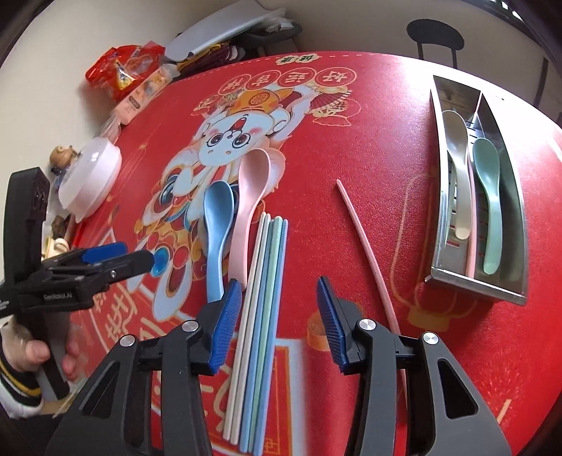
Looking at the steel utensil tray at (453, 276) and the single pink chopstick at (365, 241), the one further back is the single pink chopstick.
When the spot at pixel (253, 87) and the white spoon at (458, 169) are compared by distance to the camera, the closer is the white spoon at (458, 169).
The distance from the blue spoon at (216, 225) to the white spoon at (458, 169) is 240 mm.
